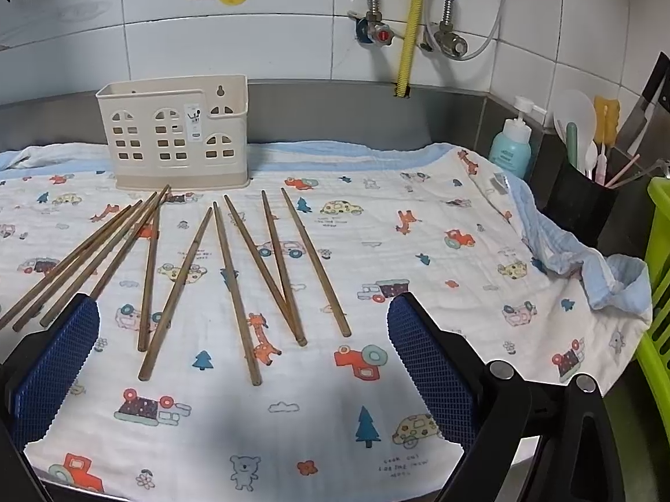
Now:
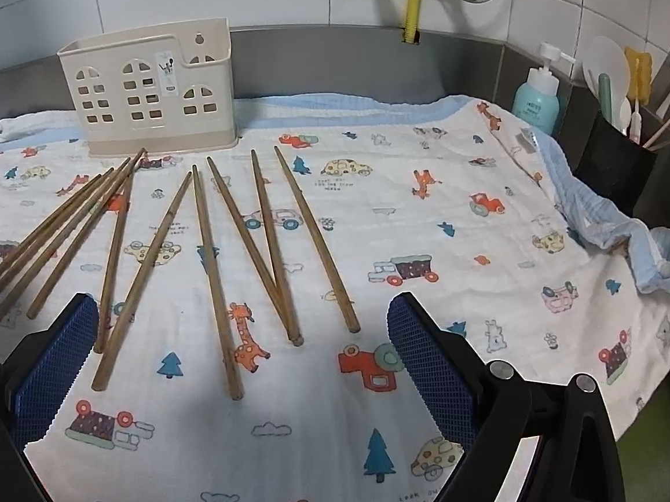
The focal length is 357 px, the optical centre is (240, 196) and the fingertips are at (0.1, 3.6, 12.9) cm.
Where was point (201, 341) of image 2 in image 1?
[226, 342]
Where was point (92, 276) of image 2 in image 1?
[131, 291]
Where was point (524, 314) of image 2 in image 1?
[486, 327]
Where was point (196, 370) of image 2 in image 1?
[223, 364]
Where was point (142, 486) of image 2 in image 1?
[182, 453]
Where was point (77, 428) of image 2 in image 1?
[125, 411]
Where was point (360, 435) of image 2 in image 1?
[352, 412]
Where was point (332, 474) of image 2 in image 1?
[331, 441]
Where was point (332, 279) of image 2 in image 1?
[328, 296]
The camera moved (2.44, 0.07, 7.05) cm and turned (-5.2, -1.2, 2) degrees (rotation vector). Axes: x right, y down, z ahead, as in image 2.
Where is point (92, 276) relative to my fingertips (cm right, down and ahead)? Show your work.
In image 1: (131, 291)
Lens distortion: too large to triangulate
Estimated depth ≈ 27.3 cm
Right of the camera ≈ -12.2 cm
Down from the camera ≈ 6.6 cm
Offset = (right, down, depth) - fingertips = (-12.2, 6.6, 27.3) - (0.1, 3.6, 12.9) = (-12.3, 3.0, 14.4) cm
Between the fingers? no
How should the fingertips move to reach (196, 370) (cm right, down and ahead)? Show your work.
In image 1: (223, 364)
Lens distortion: noticeable, but triangulation still works here
Without the rotation = (223, 364) rotated by (5.2, 1.2, -2) degrees = (236, 326)
Disparity in y = 326 - 370 = -44 px
Pixels from centre = 326 - 196 = 130 px
Depth = (focal length * move down - pixels from centre * move ahead) / disparity = (357 * 0.07 - 130 * 7.05) / (-44) = (24.99 - 916.5) / (-44) = -891.51 / (-44) = 20.3 cm
Right of the camera ≈ -2.7 cm
Down from the camera ≈ 10.9 cm
Offset = (right, down, depth) - fingertips = (-2.7, 10.9, 20.3) - (0.1, 3.6, 12.9) = (-2.8, 7.3, 7.4) cm
Between the fingers? no
